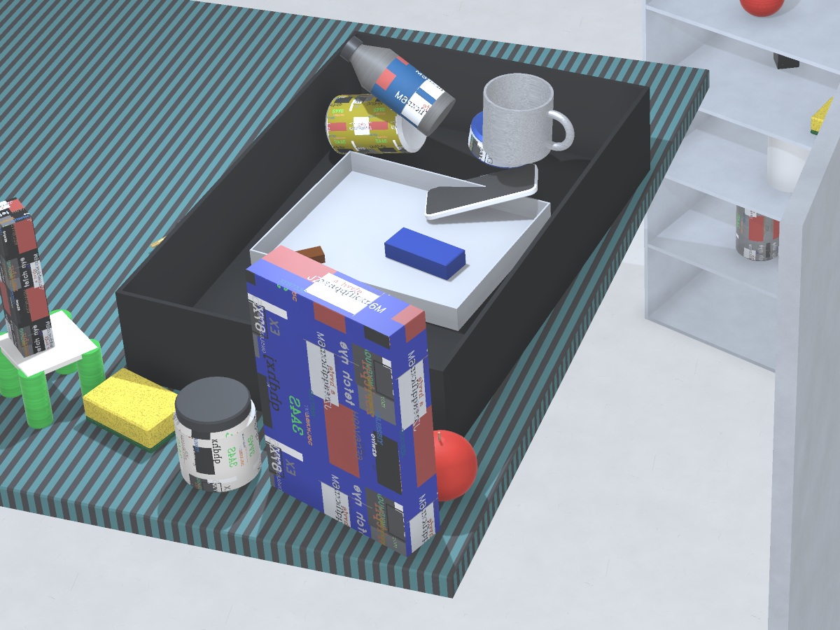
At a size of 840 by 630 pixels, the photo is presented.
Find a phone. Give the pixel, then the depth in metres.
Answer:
[482,196], 3.148 metres

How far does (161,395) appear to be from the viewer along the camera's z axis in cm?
287.5

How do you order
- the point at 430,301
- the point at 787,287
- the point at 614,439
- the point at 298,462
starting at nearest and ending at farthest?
1. the point at 787,287
2. the point at 298,462
3. the point at 430,301
4. the point at 614,439

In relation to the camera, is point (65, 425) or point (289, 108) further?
point (289, 108)

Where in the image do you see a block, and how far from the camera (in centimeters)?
(425,253), 307.1 centimeters

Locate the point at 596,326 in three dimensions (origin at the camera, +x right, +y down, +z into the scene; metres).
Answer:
(0.294, 0.019, 4.355)

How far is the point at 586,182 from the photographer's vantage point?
302.8 centimetres

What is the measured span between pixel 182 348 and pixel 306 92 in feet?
1.514

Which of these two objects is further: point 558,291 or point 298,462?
point 558,291

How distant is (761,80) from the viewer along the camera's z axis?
408.9cm

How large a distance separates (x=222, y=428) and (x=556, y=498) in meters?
1.350

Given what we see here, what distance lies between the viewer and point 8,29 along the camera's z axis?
11.845 feet

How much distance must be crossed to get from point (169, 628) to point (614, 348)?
36.60 inches

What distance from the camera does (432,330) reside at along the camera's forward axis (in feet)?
9.818

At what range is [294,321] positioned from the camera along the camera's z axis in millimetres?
2611

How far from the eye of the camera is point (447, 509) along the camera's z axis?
9.005 ft

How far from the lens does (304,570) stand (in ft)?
12.831

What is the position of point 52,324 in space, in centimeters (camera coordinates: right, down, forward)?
(-41.3, 1.1, 292.8)

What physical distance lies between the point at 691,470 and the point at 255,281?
1.564m
